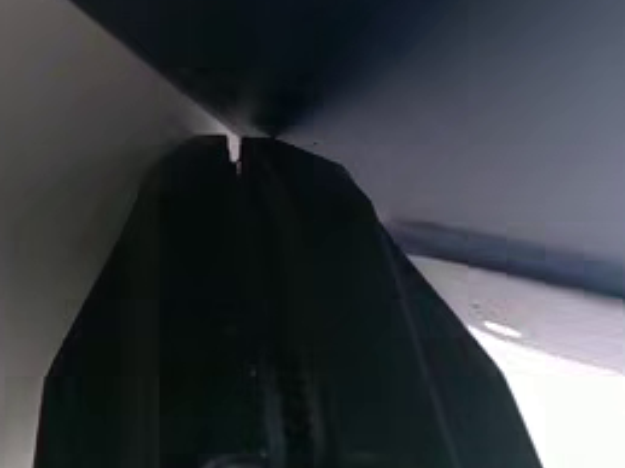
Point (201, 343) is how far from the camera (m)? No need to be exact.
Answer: Its depth is about 0.06 metres.
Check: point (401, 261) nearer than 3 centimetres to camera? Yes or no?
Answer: no
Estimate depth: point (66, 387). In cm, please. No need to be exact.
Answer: Close to 6 centimetres.
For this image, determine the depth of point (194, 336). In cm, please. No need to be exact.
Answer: Point (194, 336) sits about 7 centimetres away.
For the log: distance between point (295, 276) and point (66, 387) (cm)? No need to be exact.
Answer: Around 2 centimetres, point to point.
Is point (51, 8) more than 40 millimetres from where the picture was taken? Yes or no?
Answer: yes
